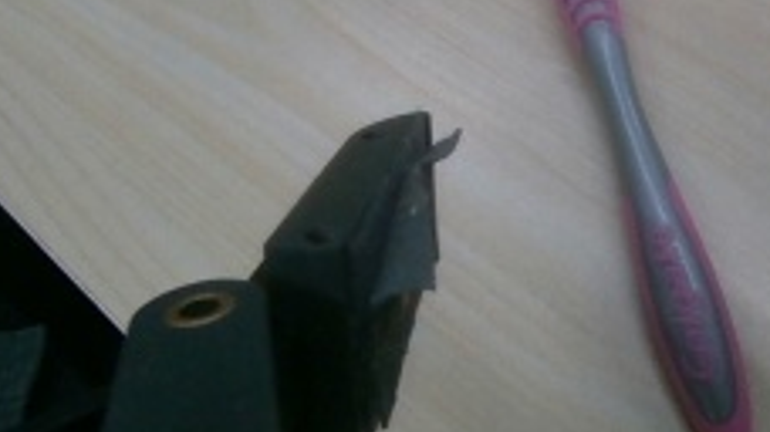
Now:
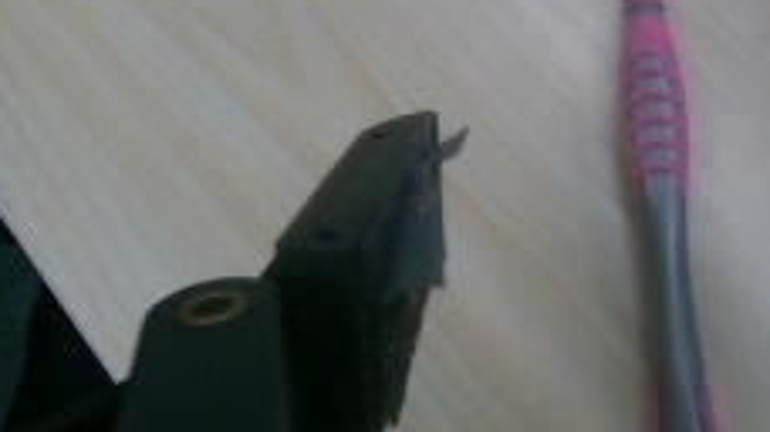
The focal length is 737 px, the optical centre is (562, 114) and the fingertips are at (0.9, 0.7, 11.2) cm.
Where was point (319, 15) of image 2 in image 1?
out of view
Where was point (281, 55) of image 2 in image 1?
[245, 16]
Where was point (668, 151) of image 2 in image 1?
[602, 15]
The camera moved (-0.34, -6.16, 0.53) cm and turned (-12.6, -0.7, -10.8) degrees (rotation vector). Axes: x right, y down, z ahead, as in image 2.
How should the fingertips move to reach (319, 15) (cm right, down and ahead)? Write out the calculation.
Same point in image 1: out of view, so can't triangulate
Depth by eye ≈ 16.2 cm
Right of the camera = (x - centre x) × depth / focal length = (319 - 562) × 16.2 / 737 = -5.3 cm
Down from the camera = (y - centre y) × depth / focal length = (15 - 114) × 16.2 / 737 = -2.2 cm
From the fingertips = (right, down, depth) - fingertips = (-5.3, -2.2, 16.2) - (0.9, 0.7, 11.2) = (-6.2, -2.9, 5.0) cm
Is that point where the fingertips would close? no
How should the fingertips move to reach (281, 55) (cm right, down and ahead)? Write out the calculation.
Same point in image 1: (245, 16)
Lens distortion: small
With the camera's turn undone = (245, 16) rotated by (12.6, 0.7, 10.8) degrees = (277, -217)
Shift in y = -217 - 55 = -272 px
Pixels from centre = -217 - 114 = -331 px
Depth = (focal length × move down - pixels from centre × move ahead) / shift = (737 × (-6.16) - (-331) × 0.53) / (-272) = (-4539.92 - (-175.43)) / (-272) = -4364.49 / (-272) = 16.0 cm
Right of the camera = (x - centre x) × depth / focal length = (281 - 562) × 16.0 / 737 = -6.1 cm
Down from the camera = (y - centre y) × depth / focal length = (55 - 114) × 16.0 / 737 = -1.3 cm
From the fingertips = (right, down, depth) - fingertips = (-6.1, -1.3, 16.0) - (0.9, 0.7, 11.2) = (-7.0, -2.0, 4.8) cm
Is that point where the fingertips would close? no
